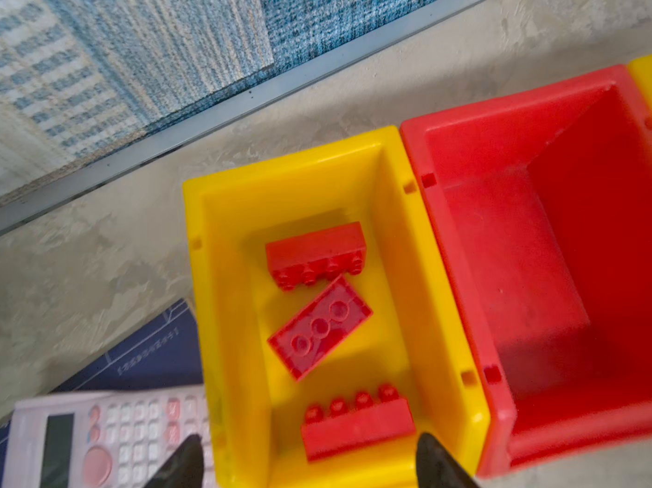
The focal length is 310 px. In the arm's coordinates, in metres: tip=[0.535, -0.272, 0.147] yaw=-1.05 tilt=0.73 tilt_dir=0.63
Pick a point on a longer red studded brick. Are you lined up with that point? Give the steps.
Longer red studded brick: pixel (358, 427)
Where the gripper would land if it went straight down: (321, 398)
Gap right in the image ≈ 0.022 m
Gap up in the image ≈ -0.010 m
Image right, in the arm's axes = (cos(yaw), sin(yaw)) = (cos(-1.05), sin(-1.05)) = (0.498, -0.867)
Image up, in the arm's axes = (-sin(yaw), cos(yaw)) = (0.867, 0.498)
Move = gap right × image right + gap up × image up = 0.022 × (0.498, -0.867) + (-0.010) × (0.867, 0.498) = (0.002, -0.024) m
Target = tip + move = (0.535, -0.272) + (0.002, -0.024) = (0.537, -0.296) m
Distance to move = √(0.002² + (-0.024)²) = 0.024 m
Lined up (within 0.02 m)? 0.024 ≥ 0.02, so no
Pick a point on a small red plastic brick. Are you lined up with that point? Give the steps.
Small red plastic brick: pixel (308, 257)
Where the gripper would land if it went straight down: (321, 398)
Gap right in the image ≈ -0.006 m
Gap up in the image ≈ 0.083 m
Image right, in the arm's axes = (cos(yaw), sin(yaw)) = (cos(-1.05), sin(-1.05)) = (0.498, -0.867)
Image up, in the arm's axes = (-sin(yaw), cos(yaw)) = (0.867, 0.498)
Move = gap right × image right + gap up × image up = -0.006 × (0.498, -0.867) + 0.083 × (0.867, 0.498) = (0.069, 0.047) m
Target = tip + move = (0.535, -0.272) + (0.069, 0.047) = (0.604, -0.225) m
Distance to move = √(0.069² + 0.047²) = 0.083 m
Lined up (within 0.02 m)? 0.083 ≥ 0.02, so no
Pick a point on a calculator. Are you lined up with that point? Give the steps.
Calculator: pixel (91, 443)
Where the gripper would land if it went straight down: (321, 398)
Gap right in the image ≈ -0.142 m
Gap up in the image ≈ -0.023 m
Image right, in the arm's axes = (cos(yaw), sin(yaw)) = (cos(-1.05), sin(-1.05)) = (0.498, -0.867)
Image up, in the arm's axes = (-sin(yaw), cos(yaw)) = (0.867, 0.498)
Move = gap right × image right + gap up × image up = -0.142 × (0.498, -0.867) + (-0.023) × (0.867, 0.498) = (-0.091, 0.112) m
Target = tip + move = (0.535, -0.272) + (-0.091, 0.112) = (0.444, -0.160) m
Distance to move = √((-0.091)² + 0.112²) = 0.144 m
Lined up (within 0.02 m)? 0.144 ≥ 0.02, so no
